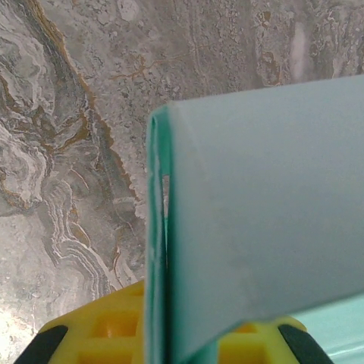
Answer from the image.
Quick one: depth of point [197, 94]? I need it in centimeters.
Looks like 16.8 centimeters.
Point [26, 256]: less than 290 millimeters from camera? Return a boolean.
true
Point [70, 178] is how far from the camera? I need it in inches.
5.7 inches.
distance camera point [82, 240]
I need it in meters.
Maybe 0.157 meters.
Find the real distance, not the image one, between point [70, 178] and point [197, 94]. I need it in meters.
Approximately 0.083 meters.
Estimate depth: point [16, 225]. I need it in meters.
0.139 meters, roughly.
